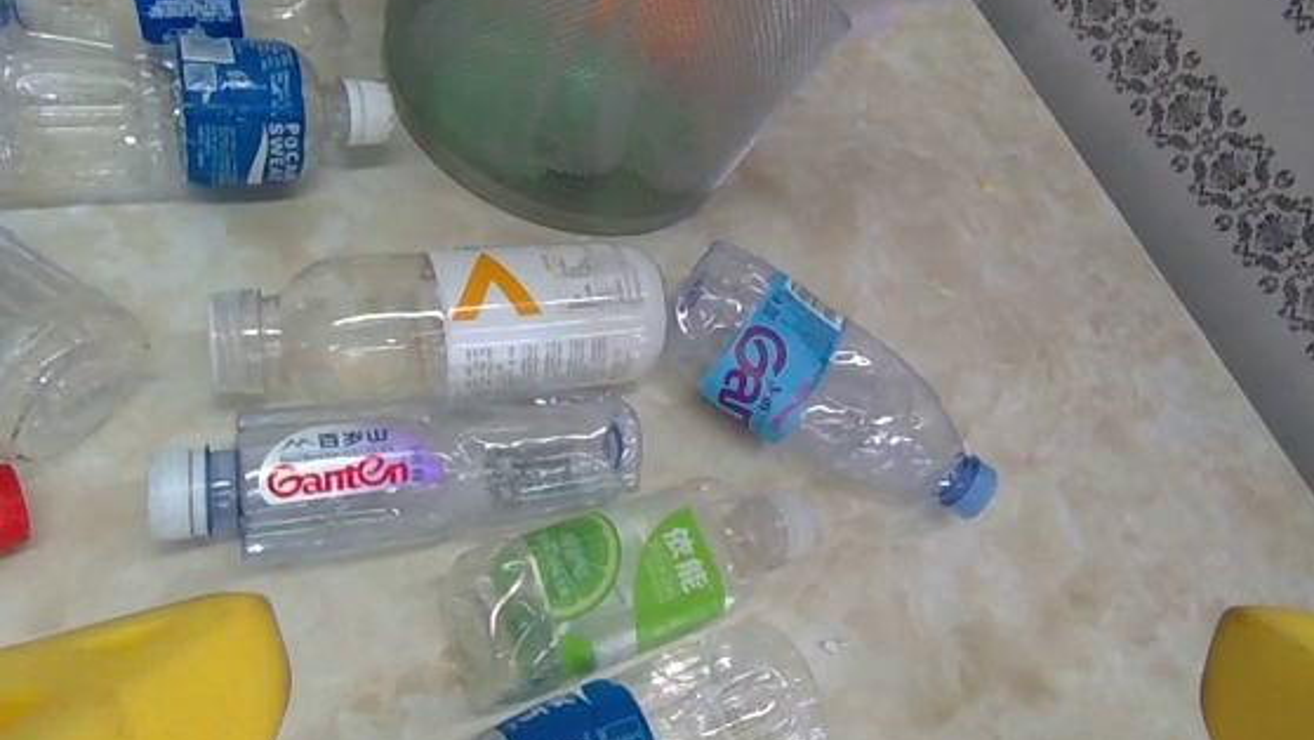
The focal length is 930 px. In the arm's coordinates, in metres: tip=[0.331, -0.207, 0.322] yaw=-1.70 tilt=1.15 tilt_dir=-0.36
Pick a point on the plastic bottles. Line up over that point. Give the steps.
Plastic bottles: at (401, 474)
Spot straight below the gripper: below the image
Error right in the image ≈ -0.016 m
Error up in the image ≈ 0.127 m
Image right, in the arm's axes = (cos(yaw), sin(yaw)) = (cos(-1.70), sin(-1.70)) = (-0.129, -0.992)
Image up, in the arm's axes = (-sin(yaw), cos(yaw)) = (0.992, -0.129)
Move = error right × image right + error up × image up = -0.016 × (-0.129, -0.992) + 0.127 × (0.992, -0.129) = (0.128, -0.001) m
Goal = tip + move = (0.331, -0.207) + (0.128, -0.001) = (0.459, -0.208) m
Length of the move = √(0.128² + (-0.001)²) = 0.128 m
Lined up before the move (within 0.02 m)? 0.128 ≥ 0.02, so no
